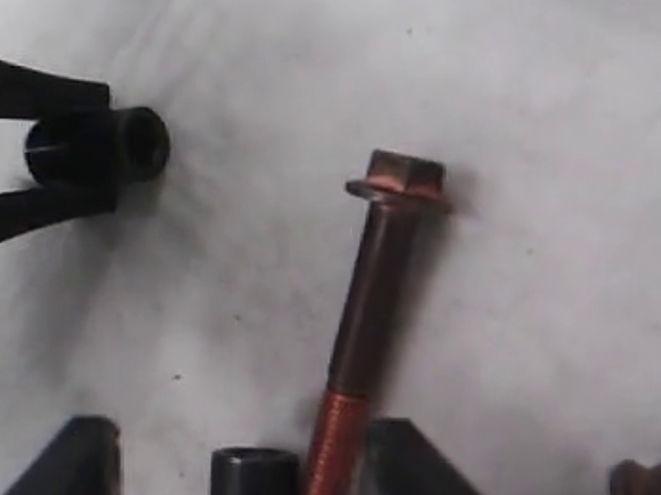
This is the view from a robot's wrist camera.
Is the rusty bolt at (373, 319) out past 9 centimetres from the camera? Yes
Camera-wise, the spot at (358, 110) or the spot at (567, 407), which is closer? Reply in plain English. In the comparison between the spot at (358, 110) and the spot at (567, 407), the closer to the camera is the spot at (567, 407).
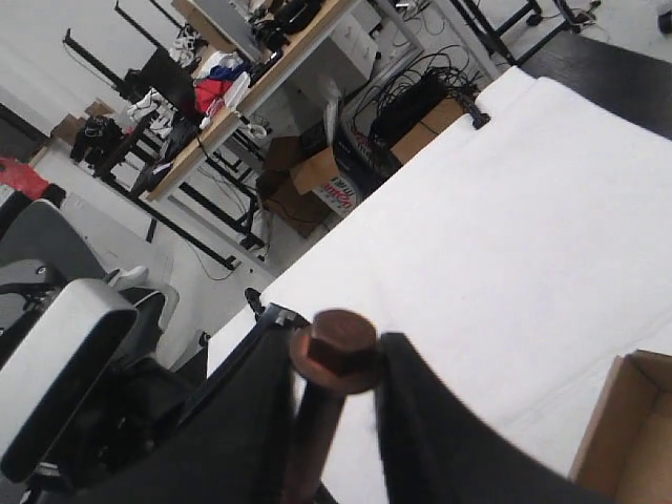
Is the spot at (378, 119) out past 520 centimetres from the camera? No
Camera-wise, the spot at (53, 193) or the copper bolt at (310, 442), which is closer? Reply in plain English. In the comparison between the spot at (53, 193) and the copper bolt at (310, 442), the closer to the camera is the copper bolt at (310, 442).
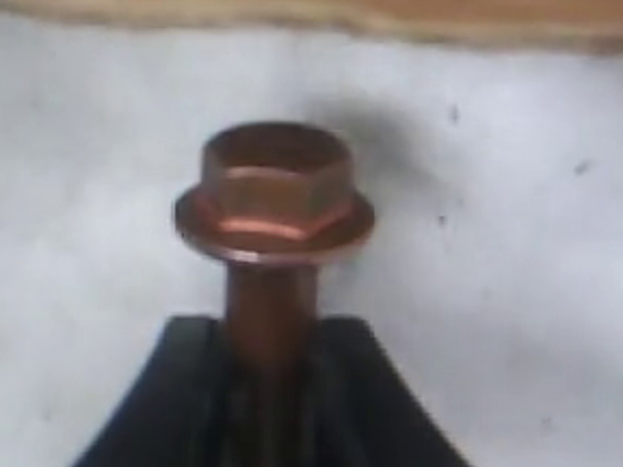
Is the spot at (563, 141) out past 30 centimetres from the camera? No
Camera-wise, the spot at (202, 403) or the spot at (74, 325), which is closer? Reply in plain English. In the comparison between the spot at (202, 403) and the spot at (74, 325), the closer to the camera is the spot at (202, 403).
